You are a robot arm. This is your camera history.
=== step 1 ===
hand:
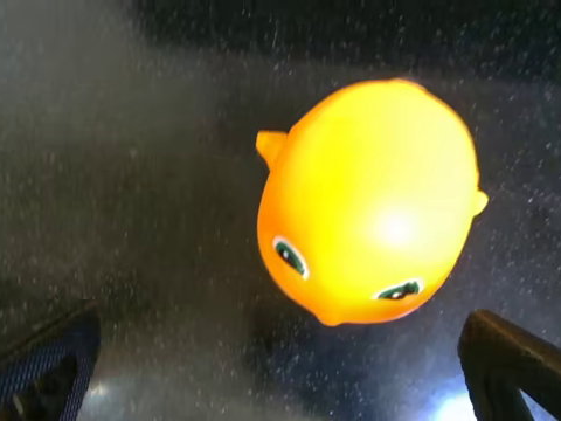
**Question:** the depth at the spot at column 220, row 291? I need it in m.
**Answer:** roughly 0.226 m

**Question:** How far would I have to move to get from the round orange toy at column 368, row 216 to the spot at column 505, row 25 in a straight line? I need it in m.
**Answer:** roughly 0.224 m

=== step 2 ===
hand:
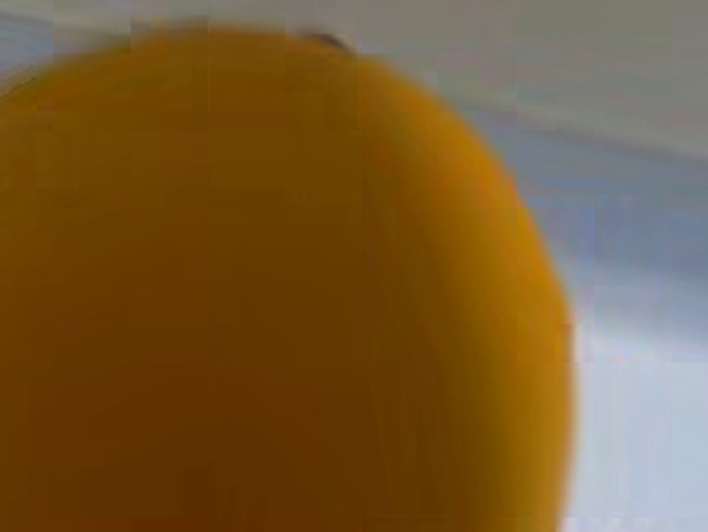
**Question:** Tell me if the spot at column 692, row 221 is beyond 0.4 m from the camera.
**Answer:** nope

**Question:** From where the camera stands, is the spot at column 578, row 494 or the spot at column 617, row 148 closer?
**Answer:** the spot at column 578, row 494

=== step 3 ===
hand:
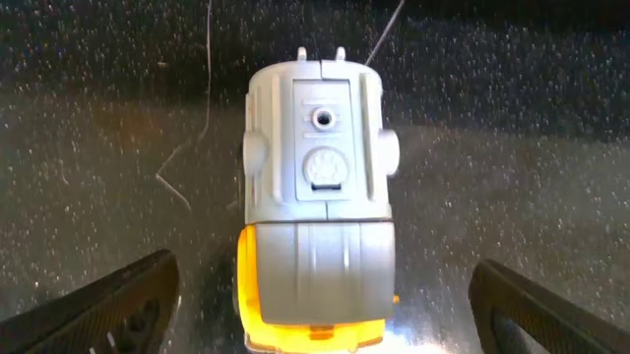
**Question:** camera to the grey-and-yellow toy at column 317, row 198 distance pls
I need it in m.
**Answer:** roughly 0.090 m

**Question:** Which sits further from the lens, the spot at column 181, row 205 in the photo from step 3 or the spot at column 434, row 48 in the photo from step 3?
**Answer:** the spot at column 434, row 48 in the photo from step 3

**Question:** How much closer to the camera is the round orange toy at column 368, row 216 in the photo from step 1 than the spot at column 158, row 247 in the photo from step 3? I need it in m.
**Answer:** 0.059 m

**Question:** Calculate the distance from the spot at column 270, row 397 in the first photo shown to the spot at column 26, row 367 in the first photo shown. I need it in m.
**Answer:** roughly 0.167 m

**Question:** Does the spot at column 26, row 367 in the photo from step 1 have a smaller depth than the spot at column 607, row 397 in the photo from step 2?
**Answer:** yep

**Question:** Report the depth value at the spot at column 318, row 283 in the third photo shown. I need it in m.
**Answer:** roughly 0.088 m

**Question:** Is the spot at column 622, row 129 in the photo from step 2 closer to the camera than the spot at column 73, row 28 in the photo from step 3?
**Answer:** nope

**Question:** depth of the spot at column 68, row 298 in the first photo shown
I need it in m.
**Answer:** roughly 0.235 m

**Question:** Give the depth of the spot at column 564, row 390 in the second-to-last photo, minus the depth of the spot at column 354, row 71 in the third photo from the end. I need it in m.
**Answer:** -0.050 m

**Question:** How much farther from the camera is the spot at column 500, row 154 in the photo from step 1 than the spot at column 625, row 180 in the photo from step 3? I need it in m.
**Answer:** 0.046 m

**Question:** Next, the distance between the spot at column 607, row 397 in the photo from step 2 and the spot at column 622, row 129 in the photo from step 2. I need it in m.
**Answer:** roughly 0.083 m

